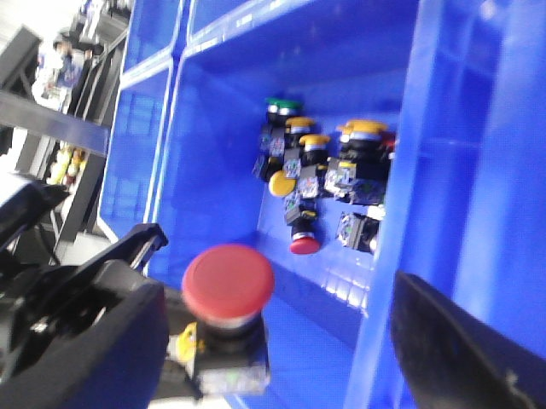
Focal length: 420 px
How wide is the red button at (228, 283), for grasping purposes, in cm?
Approx. 3.8 cm
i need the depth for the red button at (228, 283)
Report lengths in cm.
Approx. 17.7 cm
